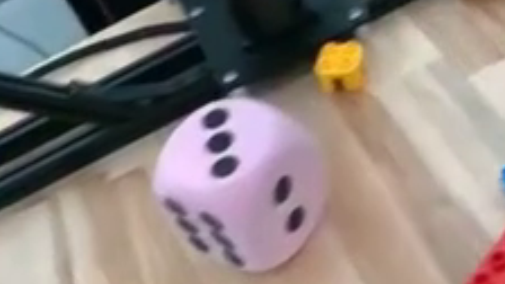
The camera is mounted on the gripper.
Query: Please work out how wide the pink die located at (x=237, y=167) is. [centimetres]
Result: It's about 10.4 cm across.
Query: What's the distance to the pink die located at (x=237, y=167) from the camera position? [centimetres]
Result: Roughly 41.5 cm from the viewpoint.
